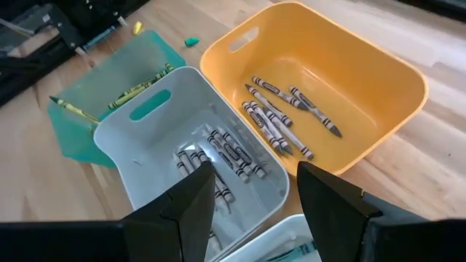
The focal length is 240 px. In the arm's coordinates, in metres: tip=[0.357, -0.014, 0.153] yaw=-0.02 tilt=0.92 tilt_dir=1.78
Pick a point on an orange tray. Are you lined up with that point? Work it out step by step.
Orange tray: pixel (365, 87)
Going straight down, the gripper lands at: (282, 208)
Gap right in the image: about 0.097 m
Gap up in the image: about 0.134 m
Image right, in the arm's axes = (cos(yaw), sin(yaw)) = (cos(-0.02), sin(-0.02)) = (1.000, -0.020)
Image up, in the arm's axes = (-sin(yaw), cos(yaw)) = (0.020, 1.000)
Move = gap right * image right + gap up * image up = 0.097 * (1.000, -0.020) + 0.134 * (0.020, 1.000) = (0.100, 0.132) m
Target = tip + move = (0.357, -0.014) + (0.100, 0.132) = (0.457, 0.118) m
Distance to move = sqrt(0.100^2 + 0.132^2) = 0.166 m
Lined up (within 0.02 m)? 0.166 >= 0.02, so no
